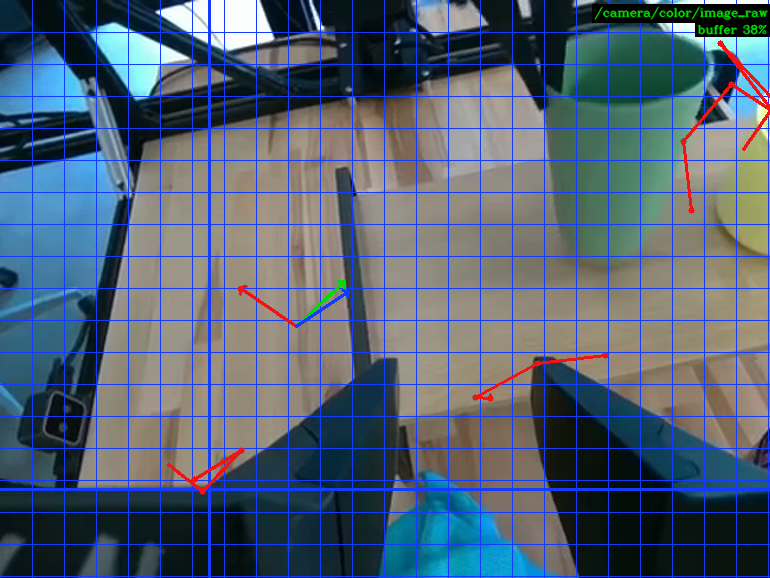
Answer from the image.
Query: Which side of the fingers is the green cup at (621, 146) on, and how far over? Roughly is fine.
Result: About 0.09 m right.
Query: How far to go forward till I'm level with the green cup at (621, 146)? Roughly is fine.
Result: About 0.19 m along the axis.
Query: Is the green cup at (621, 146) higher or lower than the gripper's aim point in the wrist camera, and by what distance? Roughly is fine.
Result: Move 0.03 m up.
